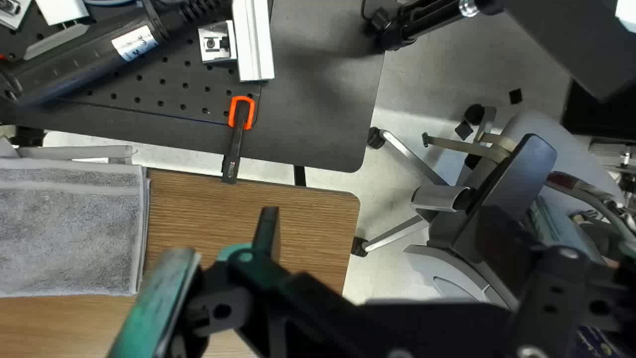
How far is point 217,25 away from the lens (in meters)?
0.409

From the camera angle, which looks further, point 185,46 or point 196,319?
point 185,46

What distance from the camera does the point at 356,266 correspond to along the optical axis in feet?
4.332

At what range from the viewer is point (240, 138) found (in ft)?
1.383

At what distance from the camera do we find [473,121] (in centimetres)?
125.2

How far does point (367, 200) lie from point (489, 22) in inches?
28.79

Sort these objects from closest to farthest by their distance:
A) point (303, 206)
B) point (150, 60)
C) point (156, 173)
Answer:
point (150, 60)
point (156, 173)
point (303, 206)

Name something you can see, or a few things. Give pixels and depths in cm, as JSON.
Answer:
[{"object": "metal rail", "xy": [253, 39], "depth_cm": 41.2}, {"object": "wooden table", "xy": [198, 208], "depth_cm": 46.8}]

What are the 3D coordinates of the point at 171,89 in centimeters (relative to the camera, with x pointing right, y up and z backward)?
(-17.2, 10.6, -42.3)

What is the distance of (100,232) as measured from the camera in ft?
1.425

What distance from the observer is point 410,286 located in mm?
1382

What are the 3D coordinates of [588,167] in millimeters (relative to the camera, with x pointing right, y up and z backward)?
(633, 31, -858)

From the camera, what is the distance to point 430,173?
3.715 ft

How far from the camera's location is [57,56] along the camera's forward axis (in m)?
0.365

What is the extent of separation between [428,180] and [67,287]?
100.8 cm

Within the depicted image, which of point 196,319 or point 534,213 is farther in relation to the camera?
point 534,213

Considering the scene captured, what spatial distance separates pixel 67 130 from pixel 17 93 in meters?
0.066

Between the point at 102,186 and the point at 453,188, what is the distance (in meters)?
0.632
